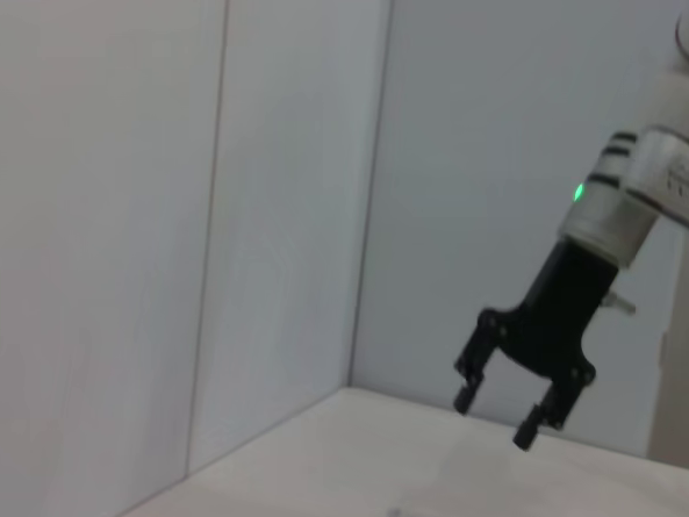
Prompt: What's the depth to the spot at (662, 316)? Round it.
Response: About 84 cm

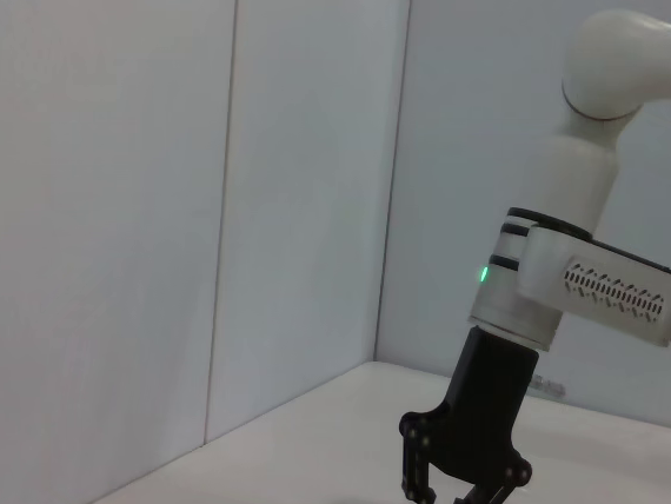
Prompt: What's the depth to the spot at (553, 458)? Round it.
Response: About 72 cm

